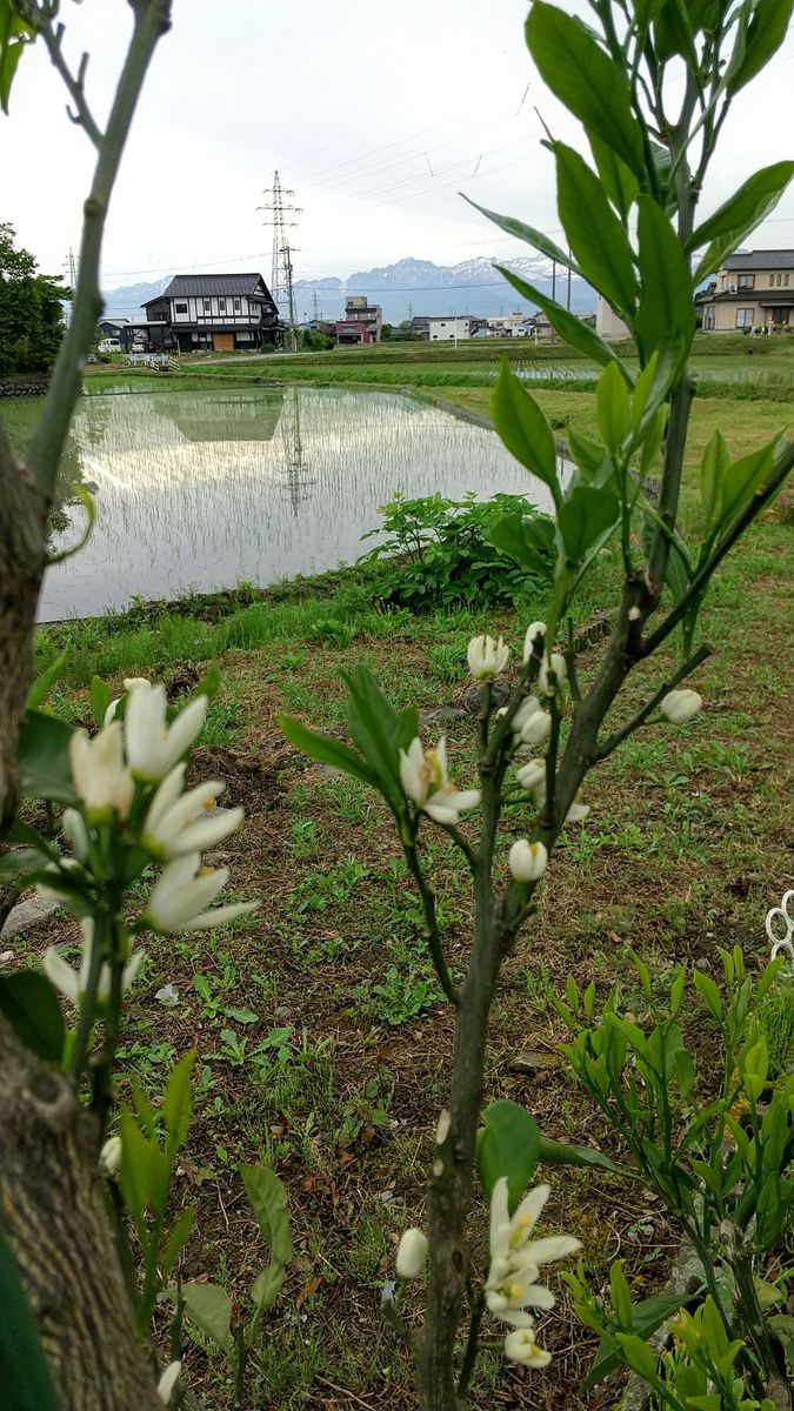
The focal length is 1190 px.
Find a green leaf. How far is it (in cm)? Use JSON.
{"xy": [595, 232], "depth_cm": 44.8}
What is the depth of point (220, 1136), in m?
0.67
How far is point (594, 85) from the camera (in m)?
0.45
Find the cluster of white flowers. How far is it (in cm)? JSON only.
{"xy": [142, 827], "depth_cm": 42.3}
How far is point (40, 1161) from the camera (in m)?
0.41
